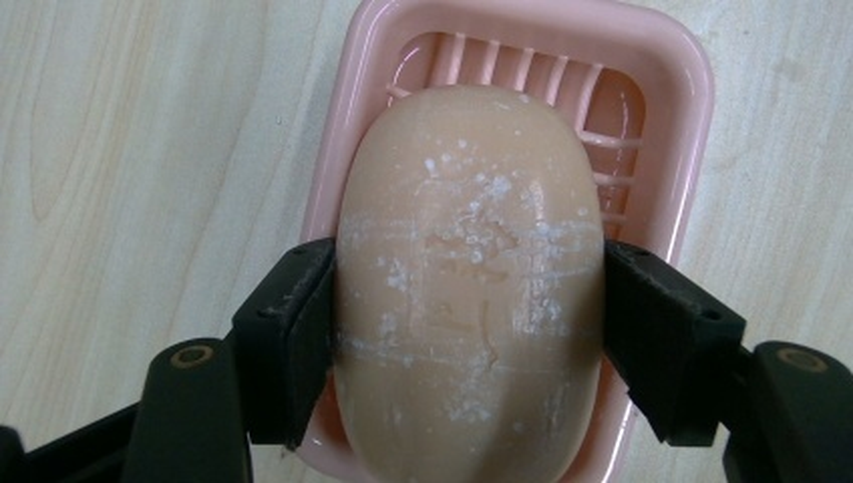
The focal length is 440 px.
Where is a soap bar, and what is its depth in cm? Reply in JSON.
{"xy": [469, 284], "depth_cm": 7.5}
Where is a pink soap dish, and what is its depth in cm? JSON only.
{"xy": [600, 55], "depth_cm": 10.1}
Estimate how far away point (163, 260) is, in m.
0.136
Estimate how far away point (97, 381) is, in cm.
13.9
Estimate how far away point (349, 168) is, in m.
0.098
